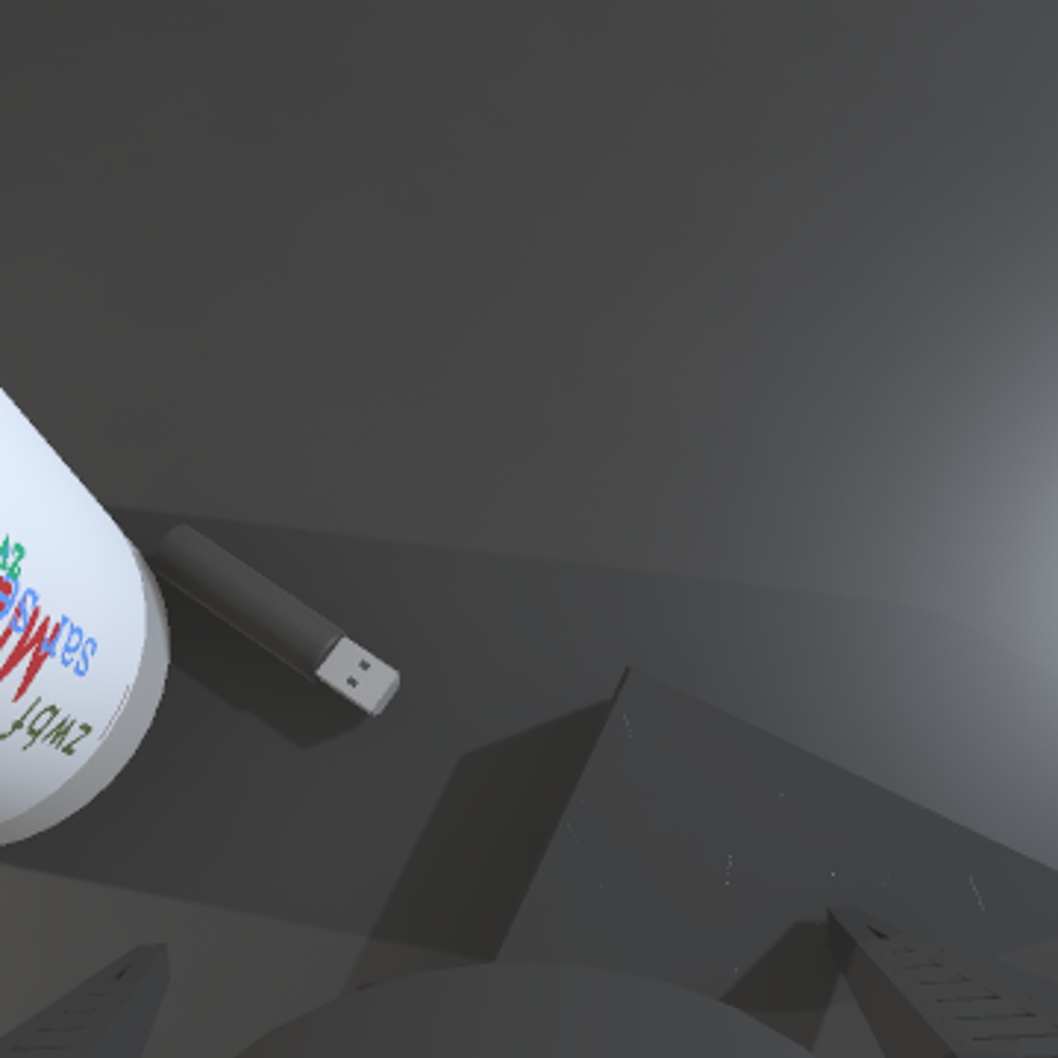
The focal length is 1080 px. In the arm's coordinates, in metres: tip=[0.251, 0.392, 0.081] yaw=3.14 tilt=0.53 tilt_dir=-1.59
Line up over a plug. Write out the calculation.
Plug: at (274, 618)
Spot straight below the gripper: (495, 946)
Gap right in the image: about -0.035 m
Gap up in the image: about 0.055 m
Image right, in the arm's axes = (cos(yaw), sin(yaw)) = (cos(3.14), sin(3.14)) = (-1.000, 0.002)
Image up, in the arm's axes = (-sin(yaw), cos(yaw)) = (-0.002, -1.000)
Move = gap right * image right + gap up * image up = -0.035 * (-1.000, 0.002) + 0.055 * (-0.002, -1.000) = (0.035, -0.055) m
Goal = tip + move = (0.251, 0.392) + (0.035, -0.055) = (0.286, 0.337) m
Length of the move = sqrt(0.035^2 + (-0.055)^2) = 0.065 m
Lined up before the move (within 0.02 m)? 0.065 >= 0.02, so no
